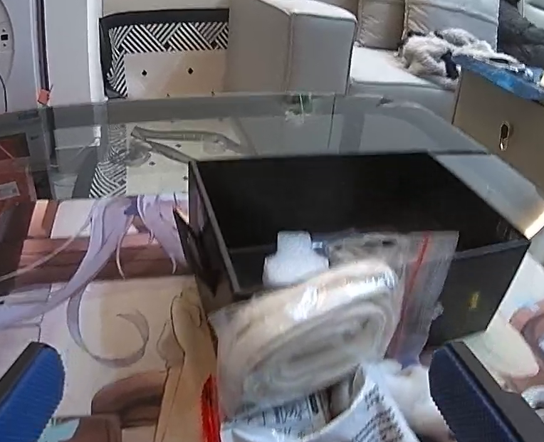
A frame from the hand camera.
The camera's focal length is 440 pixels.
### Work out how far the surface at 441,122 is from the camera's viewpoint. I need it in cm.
Around 61.9 centimeters.

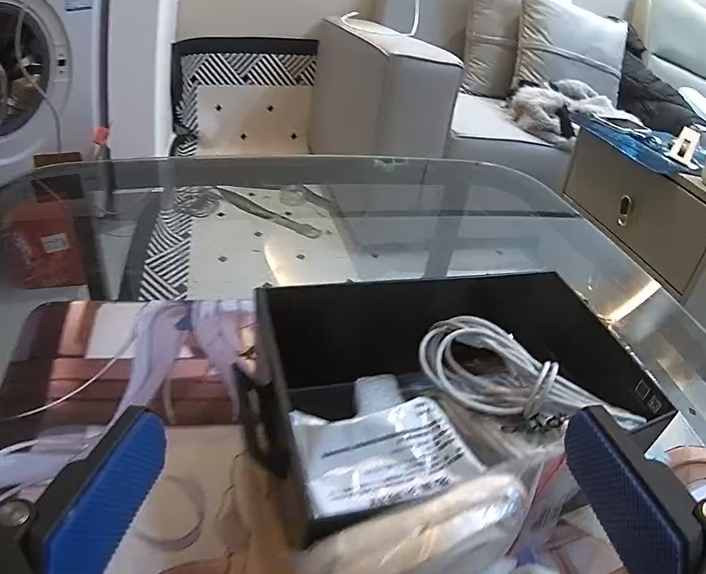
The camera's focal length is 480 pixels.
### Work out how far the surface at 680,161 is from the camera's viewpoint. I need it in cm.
Around 74.4 centimeters.

